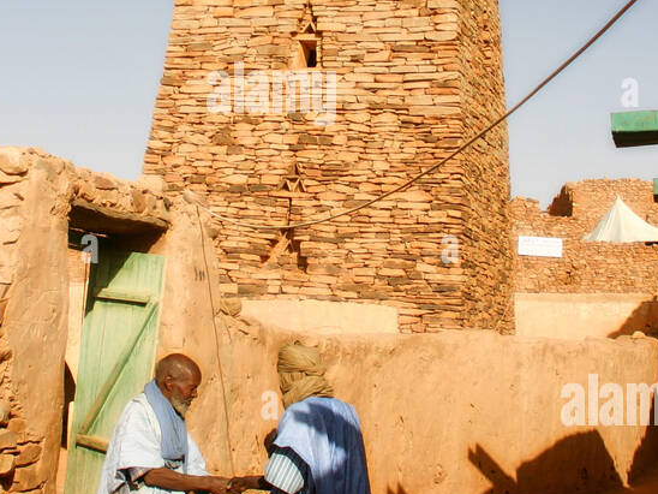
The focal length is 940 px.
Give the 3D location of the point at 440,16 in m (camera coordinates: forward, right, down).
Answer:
(11.92, 1.41, -2.95)

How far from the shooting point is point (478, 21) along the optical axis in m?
13.0

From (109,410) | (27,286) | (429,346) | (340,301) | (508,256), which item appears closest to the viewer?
(27,286)

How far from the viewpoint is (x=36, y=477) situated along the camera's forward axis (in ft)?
16.6

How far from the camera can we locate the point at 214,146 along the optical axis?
40.5 feet

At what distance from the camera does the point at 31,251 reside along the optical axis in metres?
4.96

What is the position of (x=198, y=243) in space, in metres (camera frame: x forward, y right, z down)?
(6.71, -0.93, -0.03)

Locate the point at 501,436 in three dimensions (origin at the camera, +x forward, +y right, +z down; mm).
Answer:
(9756, 1696, 1856)

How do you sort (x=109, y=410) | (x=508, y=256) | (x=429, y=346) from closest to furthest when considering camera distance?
(x=109, y=410) < (x=429, y=346) < (x=508, y=256)

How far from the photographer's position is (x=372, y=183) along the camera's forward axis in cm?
1191

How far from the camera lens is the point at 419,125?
11.8 meters

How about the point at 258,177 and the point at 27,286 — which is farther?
the point at 258,177

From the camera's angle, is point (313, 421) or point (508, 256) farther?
point (508, 256)

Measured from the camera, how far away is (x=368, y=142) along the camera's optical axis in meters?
12.0

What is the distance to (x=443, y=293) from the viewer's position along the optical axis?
11.6 metres

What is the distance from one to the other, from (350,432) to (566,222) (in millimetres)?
22545

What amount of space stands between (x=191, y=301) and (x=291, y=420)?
8.71ft

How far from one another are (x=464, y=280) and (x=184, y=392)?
26.6 feet

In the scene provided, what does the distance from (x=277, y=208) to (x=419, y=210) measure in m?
1.81

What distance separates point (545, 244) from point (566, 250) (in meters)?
0.53

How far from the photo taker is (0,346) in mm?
4851

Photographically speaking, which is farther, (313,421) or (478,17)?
(478,17)

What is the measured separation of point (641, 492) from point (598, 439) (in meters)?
0.67
